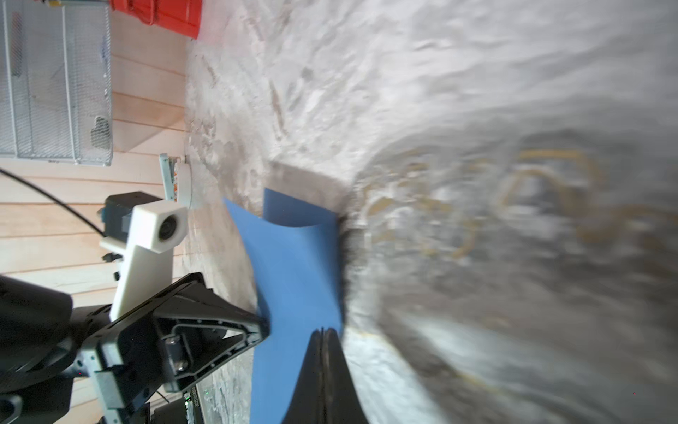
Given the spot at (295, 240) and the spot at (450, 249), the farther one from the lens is the spot at (295, 240).
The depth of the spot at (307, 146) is fourteen centimetres.
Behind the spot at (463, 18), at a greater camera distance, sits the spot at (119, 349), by eight centimetres.
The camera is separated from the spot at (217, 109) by thirty-one centimetres.
